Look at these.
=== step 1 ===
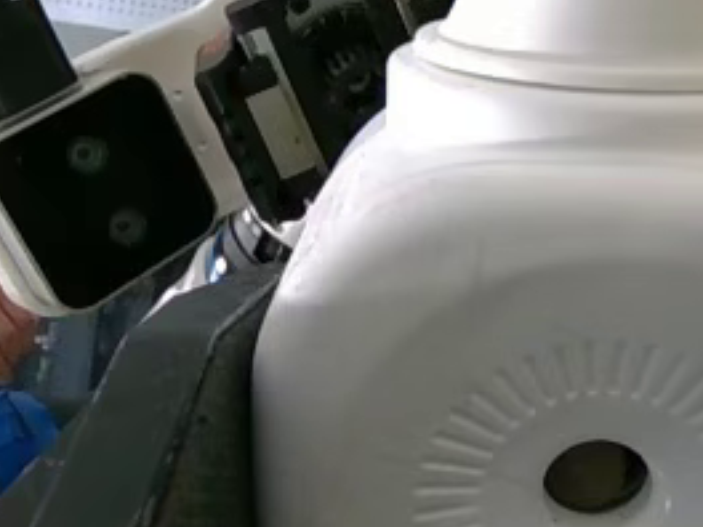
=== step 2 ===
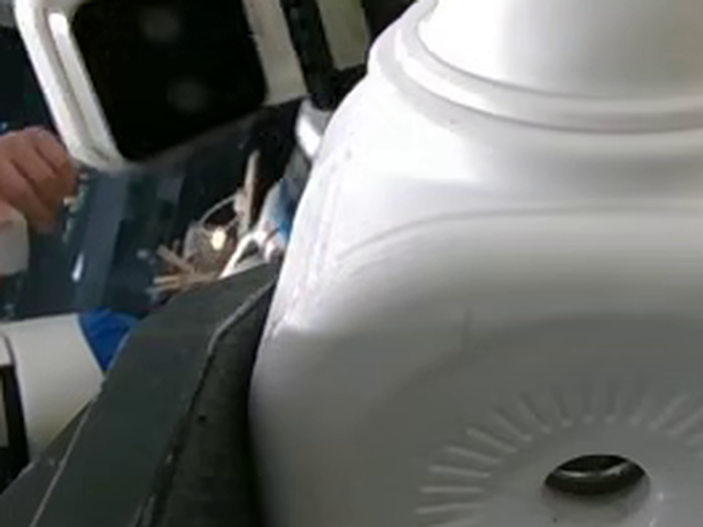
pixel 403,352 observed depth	7.5 centimeters
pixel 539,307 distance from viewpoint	7.2 centimeters
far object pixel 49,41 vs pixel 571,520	pixel 49,41
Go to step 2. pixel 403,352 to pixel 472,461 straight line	1.3 centimeters
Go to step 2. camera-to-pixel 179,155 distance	25.7 centimeters
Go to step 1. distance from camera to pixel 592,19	7.5 centimeters
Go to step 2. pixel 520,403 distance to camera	7.8 centimeters
